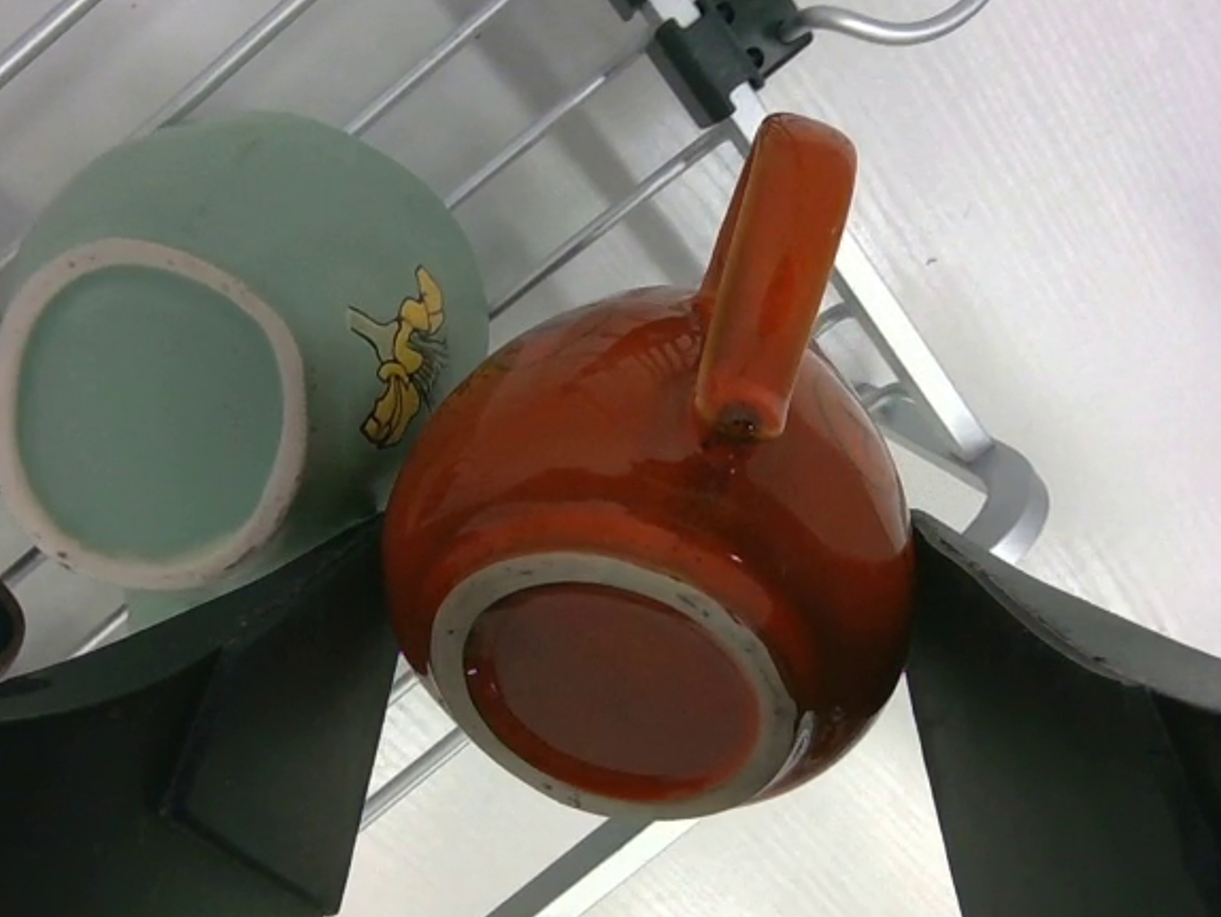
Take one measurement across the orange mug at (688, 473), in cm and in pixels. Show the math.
Physical size ≈ 6.9 cm
Edge pixels: (556, 318), (884, 703)
Apparent size = √((884 - 556)² + (703 - 318)²) = 506 px
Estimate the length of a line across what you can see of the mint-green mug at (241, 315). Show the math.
Physical size ≈ 7.7 cm
Edge pixels: (66, 565), (362, 144)
Apparent size = √((362 - 66)² + (565 - 144)²) = 515 px
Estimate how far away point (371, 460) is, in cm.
12.6
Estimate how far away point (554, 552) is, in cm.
9.8
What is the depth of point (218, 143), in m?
0.119
